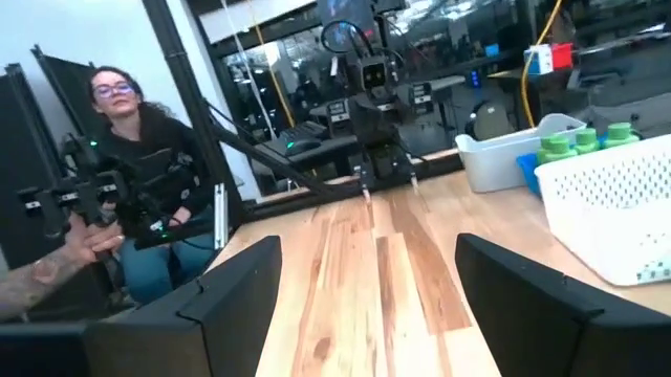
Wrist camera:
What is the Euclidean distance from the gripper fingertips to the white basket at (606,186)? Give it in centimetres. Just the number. 44.5
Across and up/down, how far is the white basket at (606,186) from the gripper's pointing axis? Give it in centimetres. right by 31.9 / down by 9.0
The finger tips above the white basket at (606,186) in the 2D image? no
